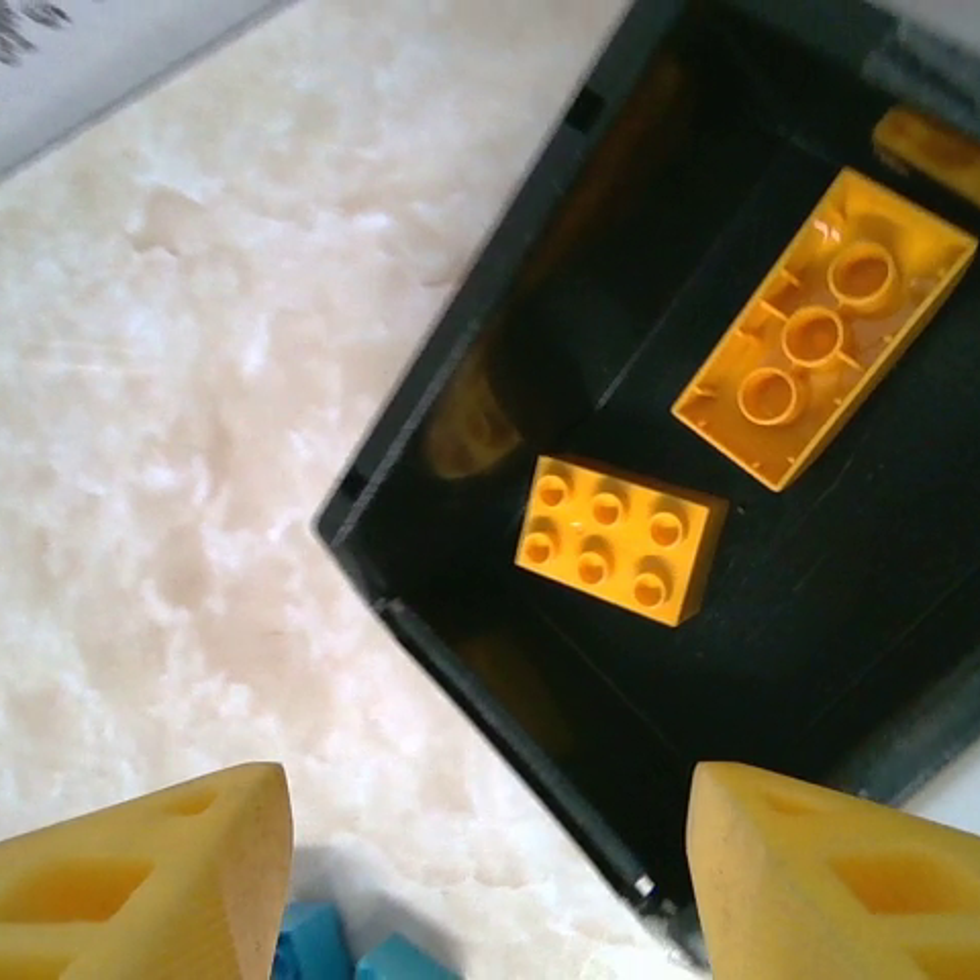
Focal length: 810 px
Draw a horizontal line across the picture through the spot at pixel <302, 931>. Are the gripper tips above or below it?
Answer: above
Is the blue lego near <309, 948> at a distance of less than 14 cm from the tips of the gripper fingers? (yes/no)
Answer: no
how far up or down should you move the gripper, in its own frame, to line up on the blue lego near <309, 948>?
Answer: 19.6 cm down
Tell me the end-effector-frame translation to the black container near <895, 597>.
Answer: 9.9 cm right, 3.3 cm down, 9.4 cm forward
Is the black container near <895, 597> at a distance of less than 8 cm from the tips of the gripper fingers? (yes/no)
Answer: no
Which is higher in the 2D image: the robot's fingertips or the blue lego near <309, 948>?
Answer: the robot's fingertips
